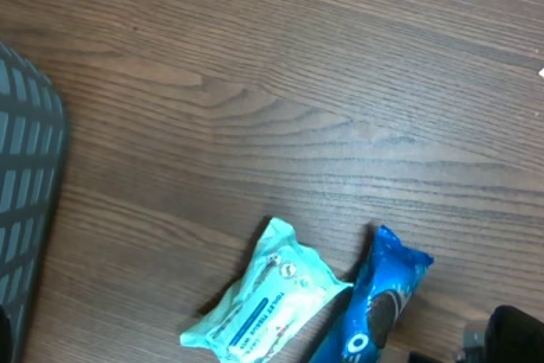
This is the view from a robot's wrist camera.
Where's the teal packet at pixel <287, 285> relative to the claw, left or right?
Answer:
right
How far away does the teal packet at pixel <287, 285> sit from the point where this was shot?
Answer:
36 centimeters
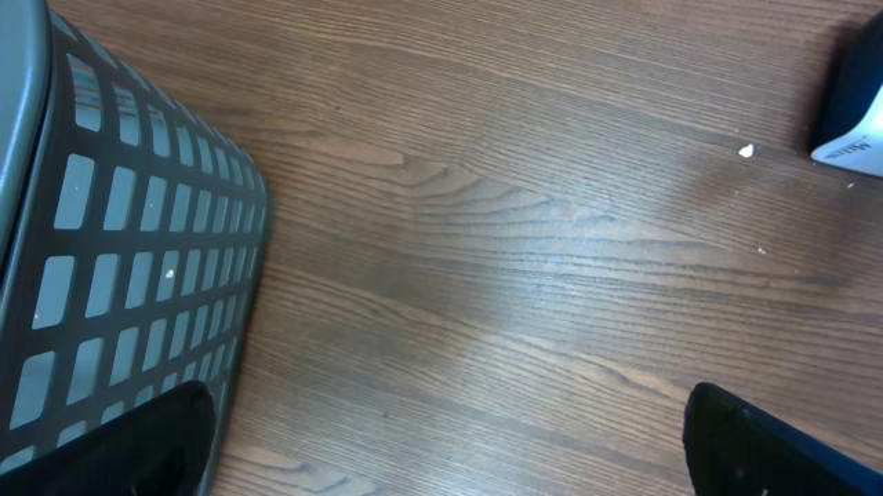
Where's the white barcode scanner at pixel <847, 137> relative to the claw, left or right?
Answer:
right
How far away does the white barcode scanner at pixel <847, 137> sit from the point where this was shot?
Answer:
33 centimeters
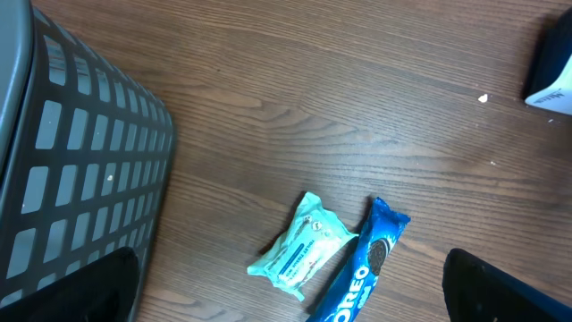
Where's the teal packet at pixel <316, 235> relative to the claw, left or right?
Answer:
right
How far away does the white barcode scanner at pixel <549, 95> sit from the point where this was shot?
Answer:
33 centimeters
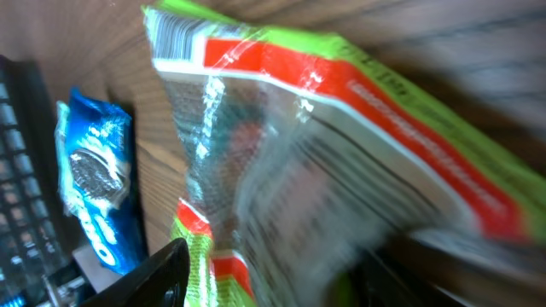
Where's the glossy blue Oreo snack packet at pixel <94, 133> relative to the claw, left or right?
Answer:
left
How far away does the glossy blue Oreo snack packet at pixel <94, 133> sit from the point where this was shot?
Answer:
20 centimeters
